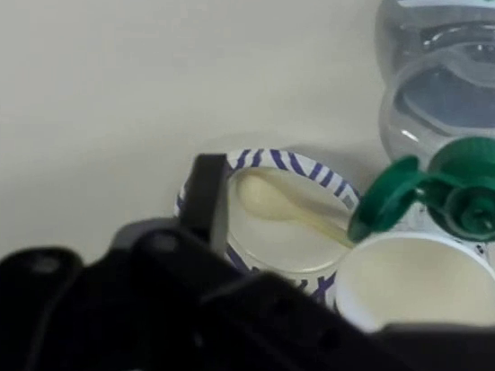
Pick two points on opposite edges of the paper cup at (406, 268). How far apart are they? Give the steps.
True size ≈ 7.7 cm
Endpoints: (336, 272), (488, 264)
Size in the image = √((488 − 336)² + (272 − 264)²) = 152 px
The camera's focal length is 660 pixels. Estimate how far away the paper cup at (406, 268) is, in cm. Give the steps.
Distance from the camera = focal length × true size / size in the image = 660 × 7.7 / 152 = 33.4 cm
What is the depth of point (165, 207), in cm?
50.3
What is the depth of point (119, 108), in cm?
46.7
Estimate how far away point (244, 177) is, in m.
0.45
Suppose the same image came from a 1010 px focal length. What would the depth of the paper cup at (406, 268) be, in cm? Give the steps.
Distance from the camera = focal length × true size / size in the image = 1010 × 7.7 / 152 = 51.2 cm
